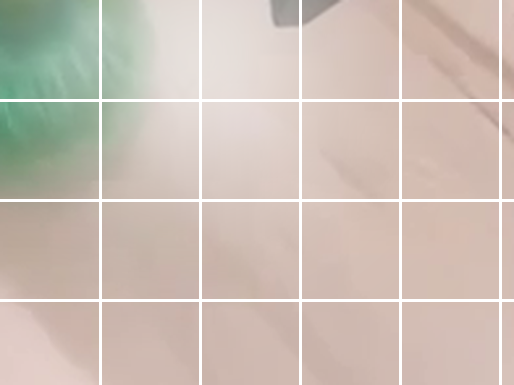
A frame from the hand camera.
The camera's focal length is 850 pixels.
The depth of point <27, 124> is 19 cm.
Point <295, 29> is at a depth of 27 cm.
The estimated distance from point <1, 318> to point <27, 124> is 7 cm.
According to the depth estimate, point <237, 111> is 26 cm from the camera.
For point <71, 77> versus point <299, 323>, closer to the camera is point <71, 77>.
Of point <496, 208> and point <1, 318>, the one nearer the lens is point <1, 318>.
